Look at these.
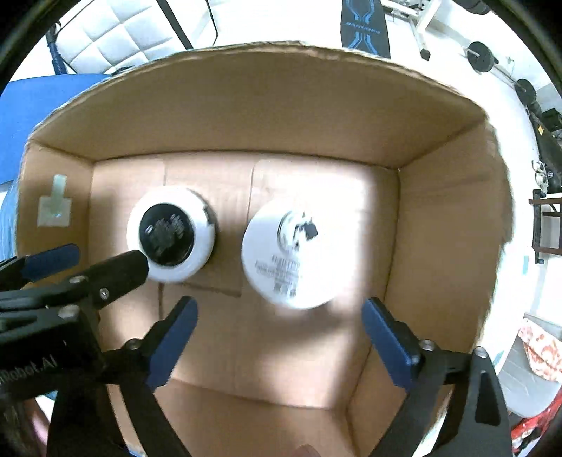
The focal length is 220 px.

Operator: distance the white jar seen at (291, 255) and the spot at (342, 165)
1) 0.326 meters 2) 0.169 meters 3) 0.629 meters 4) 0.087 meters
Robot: 4) 0.087 meters
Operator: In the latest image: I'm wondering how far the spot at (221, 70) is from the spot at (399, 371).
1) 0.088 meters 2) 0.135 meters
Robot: 2) 0.135 meters
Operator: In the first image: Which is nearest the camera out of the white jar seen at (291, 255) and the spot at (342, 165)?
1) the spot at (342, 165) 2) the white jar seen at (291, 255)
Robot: 2) the white jar seen at (291, 255)
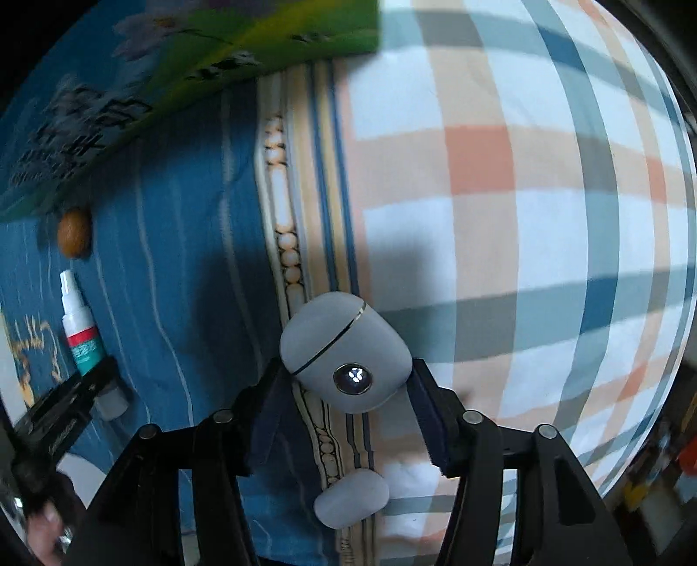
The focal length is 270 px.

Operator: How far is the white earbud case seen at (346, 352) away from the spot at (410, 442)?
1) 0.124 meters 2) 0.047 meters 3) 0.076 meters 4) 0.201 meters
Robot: 3) 0.076 meters
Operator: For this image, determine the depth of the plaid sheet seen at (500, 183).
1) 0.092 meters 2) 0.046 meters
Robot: 1) 0.092 meters
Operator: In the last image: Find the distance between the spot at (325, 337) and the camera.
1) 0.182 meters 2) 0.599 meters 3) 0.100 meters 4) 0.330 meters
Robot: 3) 0.100 meters
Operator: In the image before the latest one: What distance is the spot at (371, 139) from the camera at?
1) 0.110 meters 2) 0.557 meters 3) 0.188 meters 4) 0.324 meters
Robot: 1) 0.110 meters
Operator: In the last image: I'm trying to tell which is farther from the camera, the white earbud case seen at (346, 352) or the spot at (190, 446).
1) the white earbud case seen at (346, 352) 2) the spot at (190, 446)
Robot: 1) the white earbud case seen at (346, 352)
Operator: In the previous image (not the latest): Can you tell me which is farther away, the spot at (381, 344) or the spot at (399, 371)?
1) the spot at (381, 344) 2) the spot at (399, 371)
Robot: 1) the spot at (381, 344)
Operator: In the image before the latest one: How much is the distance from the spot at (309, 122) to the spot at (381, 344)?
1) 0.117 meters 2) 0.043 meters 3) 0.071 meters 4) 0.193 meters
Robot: 1) 0.117 meters
